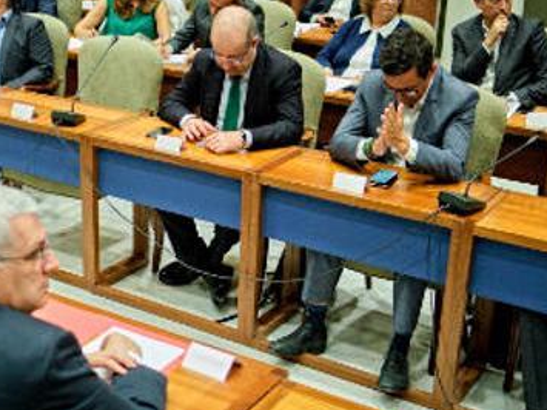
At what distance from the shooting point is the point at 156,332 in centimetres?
212

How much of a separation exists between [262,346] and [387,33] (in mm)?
1870

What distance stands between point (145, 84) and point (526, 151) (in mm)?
1593

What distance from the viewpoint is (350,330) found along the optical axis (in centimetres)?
350

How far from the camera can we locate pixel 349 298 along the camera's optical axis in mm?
3754

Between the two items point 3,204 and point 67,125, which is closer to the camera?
point 3,204

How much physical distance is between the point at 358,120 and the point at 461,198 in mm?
598

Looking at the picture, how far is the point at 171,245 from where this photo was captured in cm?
391

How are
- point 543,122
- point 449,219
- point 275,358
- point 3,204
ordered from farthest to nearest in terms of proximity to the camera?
point 543,122, point 275,358, point 449,219, point 3,204

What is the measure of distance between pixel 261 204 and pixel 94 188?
2.40 feet

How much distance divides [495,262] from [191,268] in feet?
4.43

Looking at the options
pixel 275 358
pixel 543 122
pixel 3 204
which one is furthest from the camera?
pixel 543 122

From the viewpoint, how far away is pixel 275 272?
3753mm

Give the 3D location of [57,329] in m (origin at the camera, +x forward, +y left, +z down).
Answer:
(1.52, 0.35, 0.20)

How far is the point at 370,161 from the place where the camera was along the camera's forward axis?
10.4 ft

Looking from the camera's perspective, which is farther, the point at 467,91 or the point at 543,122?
the point at 543,122

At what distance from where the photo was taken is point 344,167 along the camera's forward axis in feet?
10.4

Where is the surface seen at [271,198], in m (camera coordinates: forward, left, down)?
(3.11, 0.01, -0.02)

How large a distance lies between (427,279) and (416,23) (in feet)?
7.06

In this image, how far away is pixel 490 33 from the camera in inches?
176

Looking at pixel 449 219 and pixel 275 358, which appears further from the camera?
pixel 275 358

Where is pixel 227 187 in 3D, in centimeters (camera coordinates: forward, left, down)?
(319, 16, -6)

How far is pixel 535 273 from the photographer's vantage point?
2.71m
